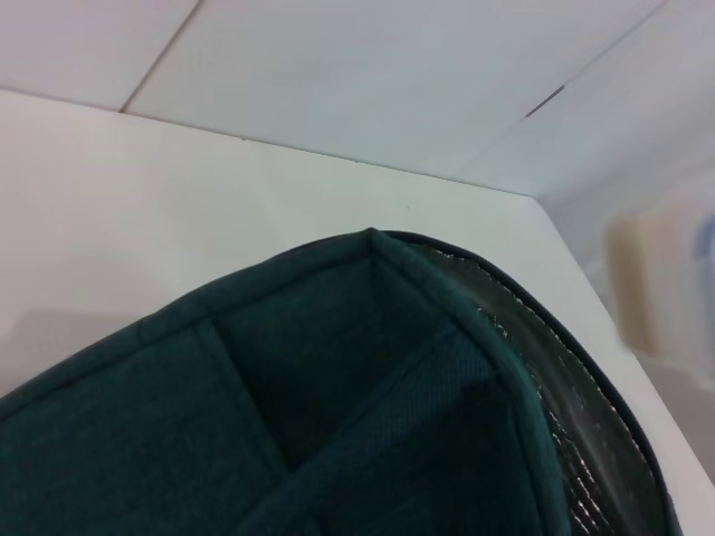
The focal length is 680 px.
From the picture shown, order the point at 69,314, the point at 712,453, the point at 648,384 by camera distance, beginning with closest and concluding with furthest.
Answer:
the point at 69,314 → the point at 648,384 → the point at 712,453

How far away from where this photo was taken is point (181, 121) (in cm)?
46.1

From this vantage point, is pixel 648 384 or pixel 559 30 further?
pixel 648 384

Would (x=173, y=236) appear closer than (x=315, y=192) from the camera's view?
Yes

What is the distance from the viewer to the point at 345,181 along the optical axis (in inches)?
22.95

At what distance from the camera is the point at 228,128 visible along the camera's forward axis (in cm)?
49.0

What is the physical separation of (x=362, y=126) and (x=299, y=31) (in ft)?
0.465

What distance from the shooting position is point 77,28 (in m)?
0.358

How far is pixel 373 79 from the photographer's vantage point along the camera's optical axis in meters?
0.505

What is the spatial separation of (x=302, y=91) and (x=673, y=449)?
58.1 centimetres

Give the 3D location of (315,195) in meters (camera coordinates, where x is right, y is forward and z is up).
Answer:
(-0.027, 0.538, 0.060)

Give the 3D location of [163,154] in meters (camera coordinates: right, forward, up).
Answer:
(-0.120, 0.439, 0.075)

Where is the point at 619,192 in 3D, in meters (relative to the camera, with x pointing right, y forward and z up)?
(0.398, 1.014, 0.117)

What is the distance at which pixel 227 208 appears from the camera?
1.494 ft

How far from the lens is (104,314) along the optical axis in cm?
34.4

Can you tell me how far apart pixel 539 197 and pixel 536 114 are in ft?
0.784

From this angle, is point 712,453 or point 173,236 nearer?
point 173,236

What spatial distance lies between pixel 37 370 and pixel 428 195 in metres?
0.449

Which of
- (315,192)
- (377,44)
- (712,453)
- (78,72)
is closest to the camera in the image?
(78,72)

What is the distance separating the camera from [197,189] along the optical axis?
0.444 meters

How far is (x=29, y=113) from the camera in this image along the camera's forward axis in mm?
381

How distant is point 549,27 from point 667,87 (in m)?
0.273

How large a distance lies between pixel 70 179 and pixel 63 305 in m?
0.082
